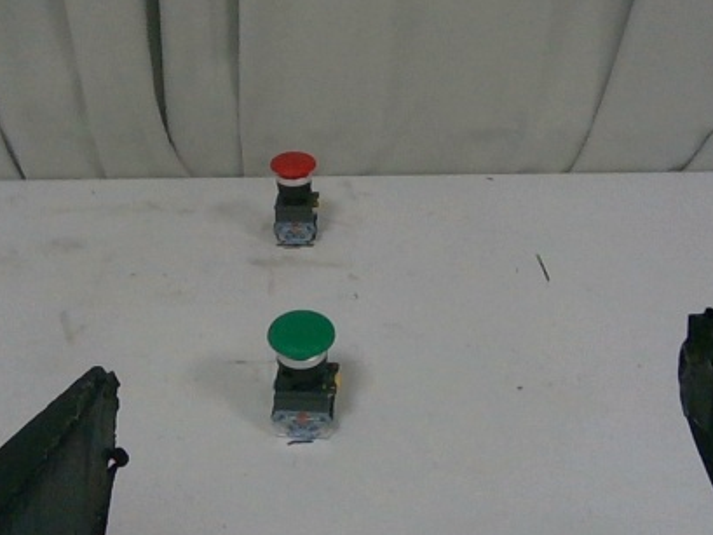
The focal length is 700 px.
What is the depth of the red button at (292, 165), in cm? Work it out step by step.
Actual size ≈ 3.7 cm
Opposite edges: (271, 165), (316, 165)
Apparent size = 316 - 271 = 45 px
Distance from the camera = focal length × actual size / apparent size = 700 × 3.7 / 45 = 57.6 cm
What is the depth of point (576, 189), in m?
0.680
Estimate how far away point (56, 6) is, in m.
0.597
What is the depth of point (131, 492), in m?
0.387
